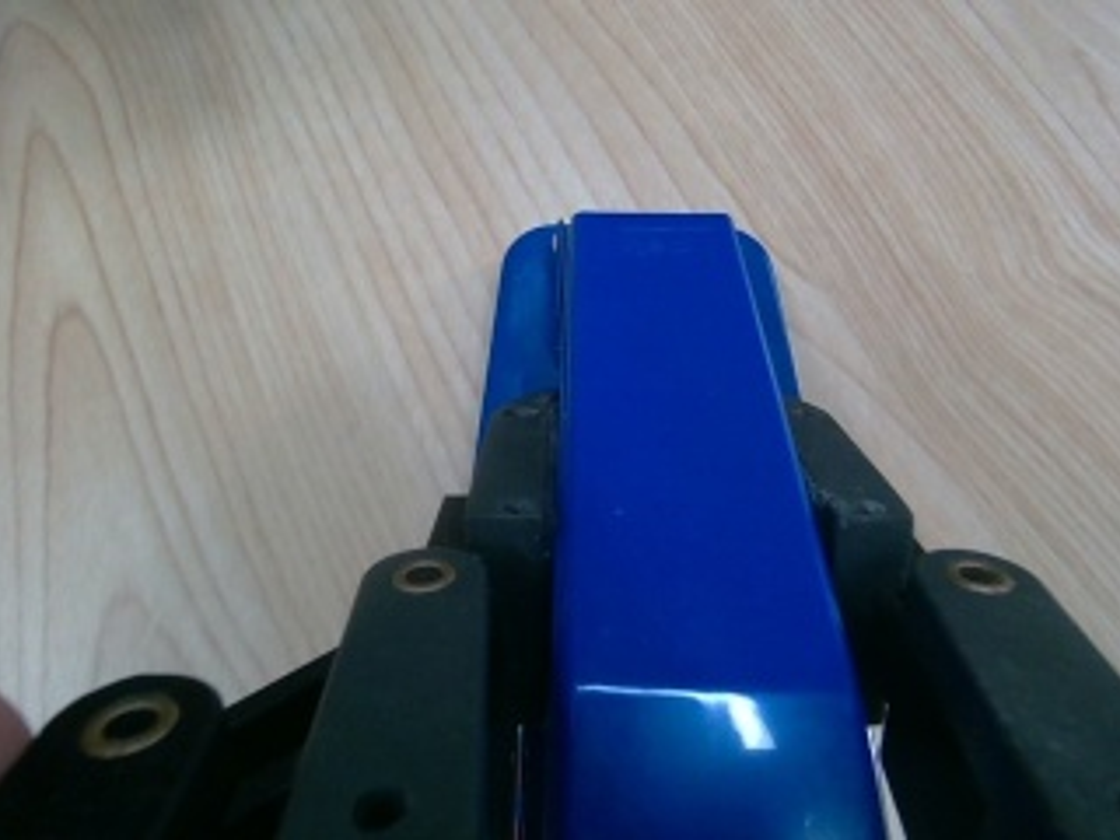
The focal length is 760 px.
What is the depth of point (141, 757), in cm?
5.4
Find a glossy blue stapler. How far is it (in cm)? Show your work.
Pixel: (677, 509)
Endpoints: (554, 555), (809, 510)
Span in the image = sqrt((809 - 554)^2 + (555 - 510)^2) = 259 px
True span: about 2.5 cm
Distance from the camera = focal length * true span / span in the image = 760 * 2.5 / 259 = 7.3 cm
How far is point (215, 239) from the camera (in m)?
0.148
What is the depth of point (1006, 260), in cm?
14.9
